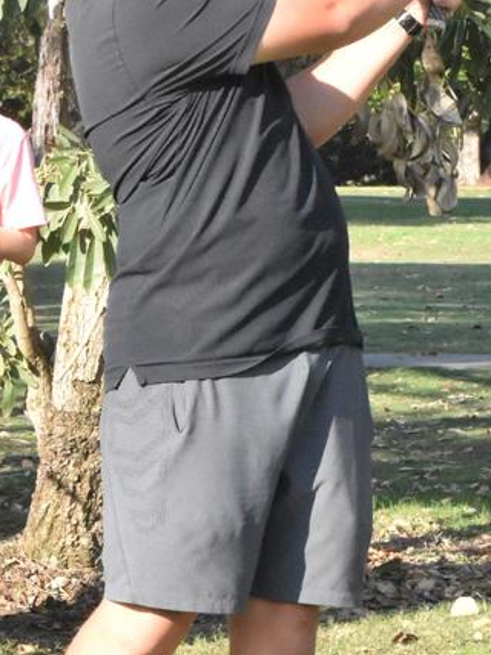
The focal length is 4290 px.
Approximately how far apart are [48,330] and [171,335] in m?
23.1

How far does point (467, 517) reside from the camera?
16981 millimetres

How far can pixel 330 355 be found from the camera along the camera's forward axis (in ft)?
23.7

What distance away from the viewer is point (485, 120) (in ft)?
44.9

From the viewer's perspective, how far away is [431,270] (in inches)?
1874

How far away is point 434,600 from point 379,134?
5.37 ft

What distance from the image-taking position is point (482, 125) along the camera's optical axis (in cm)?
1424

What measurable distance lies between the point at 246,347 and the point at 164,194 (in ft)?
1.02

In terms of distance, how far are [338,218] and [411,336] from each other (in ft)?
82.4

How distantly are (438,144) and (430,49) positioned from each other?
3.36ft

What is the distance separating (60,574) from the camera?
583 inches

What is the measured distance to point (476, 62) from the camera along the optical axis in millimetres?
13262

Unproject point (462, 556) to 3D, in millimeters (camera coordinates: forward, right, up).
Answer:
(15754, 795, -837)

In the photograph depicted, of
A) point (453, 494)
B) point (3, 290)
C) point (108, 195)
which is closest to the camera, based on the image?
point (108, 195)

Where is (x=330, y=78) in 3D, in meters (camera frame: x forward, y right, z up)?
(7.79, 0.15, 0.45)

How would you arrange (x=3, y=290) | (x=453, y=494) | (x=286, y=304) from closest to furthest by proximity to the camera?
(x=286, y=304) → (x=3, y=290) → (x=453, y=494)

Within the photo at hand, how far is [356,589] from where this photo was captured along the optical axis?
720 cm

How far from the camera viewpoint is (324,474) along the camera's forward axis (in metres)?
7.17

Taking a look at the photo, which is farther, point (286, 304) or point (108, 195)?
point (108, 195)

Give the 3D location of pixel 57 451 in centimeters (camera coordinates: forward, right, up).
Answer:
(1501, -66, -43)

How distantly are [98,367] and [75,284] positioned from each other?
2651mm

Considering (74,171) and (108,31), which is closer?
(108,31)
